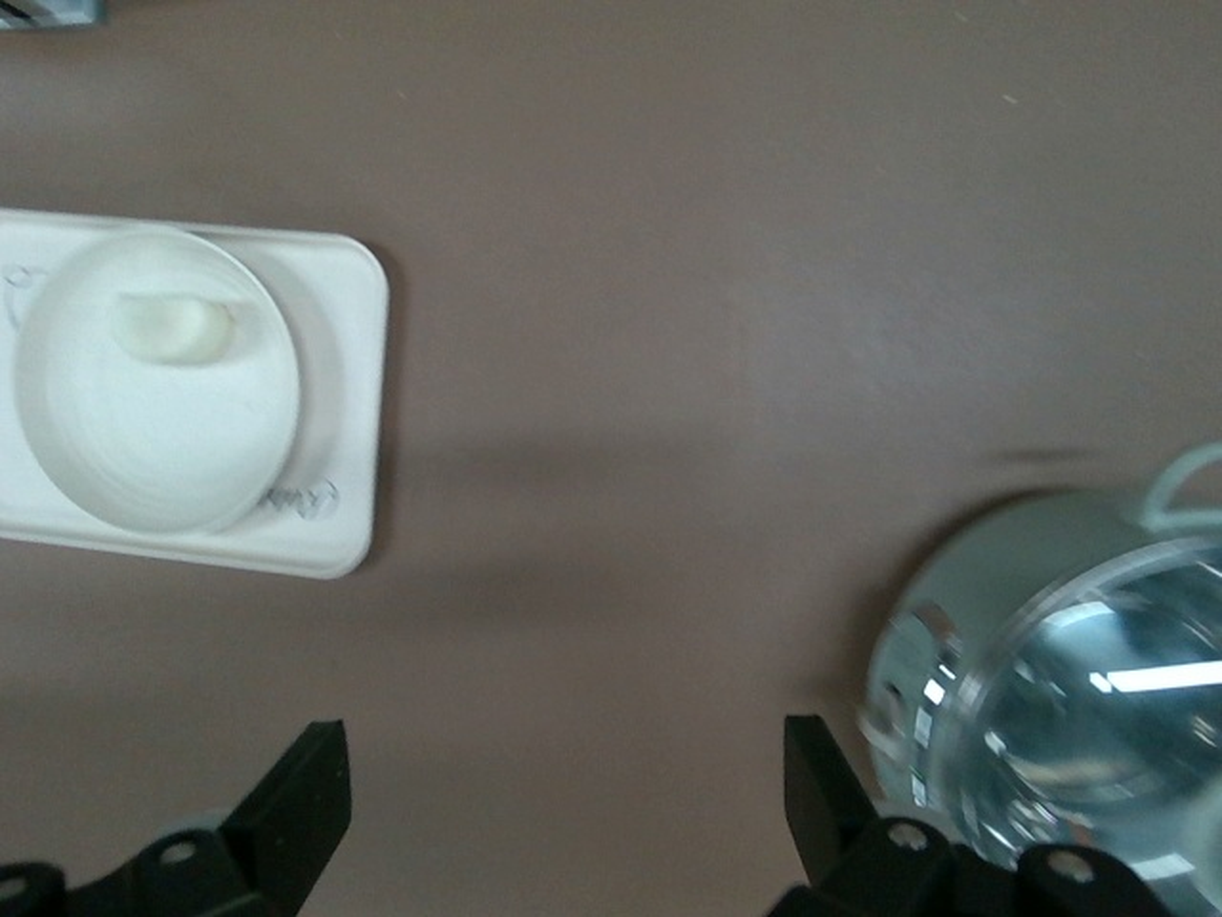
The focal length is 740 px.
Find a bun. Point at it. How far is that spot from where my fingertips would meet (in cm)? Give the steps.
Where the fingertips would meet: at (567, 730), depth: about 16.4 cm
Bun: at (172, 325), depth: about 46.6 cm
Forward = object depth - fingertip depth = 46.6 - 16.4 = 30.2 cm
Right of the fingertips: about -27.1 cm
Down from the fingertips: about -14.6 cm
Distance = sqrt(forward^2 + right^2 + down^2) = sqrt(30.2^2 + (-27.1)^2 + (-14.6)^2) = 43.1 cm
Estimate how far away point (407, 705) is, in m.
0.497
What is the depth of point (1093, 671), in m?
0.406
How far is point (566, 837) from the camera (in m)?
0.494
